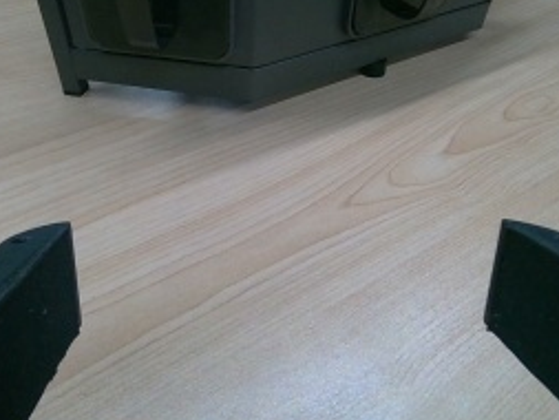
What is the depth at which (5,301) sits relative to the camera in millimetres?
61

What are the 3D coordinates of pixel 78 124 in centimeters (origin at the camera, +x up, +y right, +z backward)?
(3.9, -9.2, -21.2)

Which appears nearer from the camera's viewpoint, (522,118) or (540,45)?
(522,118)

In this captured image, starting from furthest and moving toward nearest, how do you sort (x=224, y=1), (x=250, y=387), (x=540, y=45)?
(x=540, y=45) > (x=224, y=1) > (x=250, y=387)

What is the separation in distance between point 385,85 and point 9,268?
222 millimetres

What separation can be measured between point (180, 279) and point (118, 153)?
76mm

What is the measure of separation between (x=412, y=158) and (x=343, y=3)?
0.249 ft

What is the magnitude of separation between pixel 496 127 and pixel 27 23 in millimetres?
289

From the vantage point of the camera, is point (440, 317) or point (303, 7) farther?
point (303, 7)

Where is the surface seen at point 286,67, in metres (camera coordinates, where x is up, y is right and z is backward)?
(0.064, 0.002, -0.218)

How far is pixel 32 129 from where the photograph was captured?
20.8 centimetres

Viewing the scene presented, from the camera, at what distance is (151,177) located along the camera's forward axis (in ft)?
0.61

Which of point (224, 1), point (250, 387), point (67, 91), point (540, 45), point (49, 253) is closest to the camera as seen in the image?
point (49, 253)

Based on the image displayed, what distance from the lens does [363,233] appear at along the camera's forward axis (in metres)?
0.17

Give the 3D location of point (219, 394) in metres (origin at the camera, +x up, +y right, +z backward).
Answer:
(-0.047, -0.015, -0.121)

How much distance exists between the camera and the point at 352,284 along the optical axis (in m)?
0.15

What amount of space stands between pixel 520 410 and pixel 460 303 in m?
0.03

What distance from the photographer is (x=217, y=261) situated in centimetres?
15.5

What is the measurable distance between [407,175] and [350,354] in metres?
0.09

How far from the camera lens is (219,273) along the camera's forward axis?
0.15 metres

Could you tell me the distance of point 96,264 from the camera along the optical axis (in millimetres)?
150

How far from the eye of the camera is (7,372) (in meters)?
0.06

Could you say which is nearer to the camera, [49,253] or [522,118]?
[49,253]
